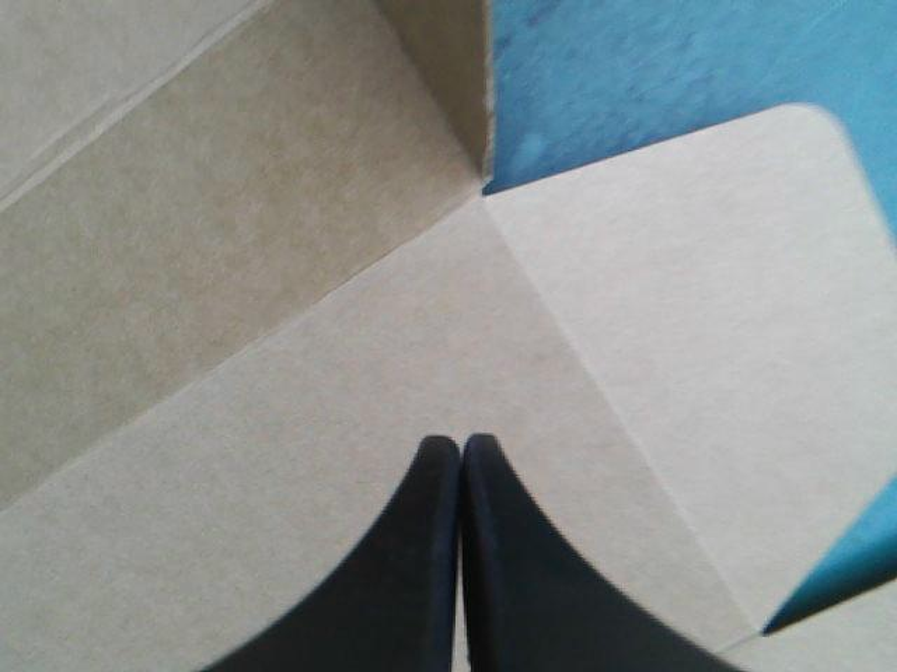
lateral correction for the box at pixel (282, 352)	left by 5.4 cm
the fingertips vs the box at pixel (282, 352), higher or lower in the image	lower
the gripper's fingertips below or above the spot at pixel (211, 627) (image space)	above
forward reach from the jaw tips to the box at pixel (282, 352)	9.6 cm
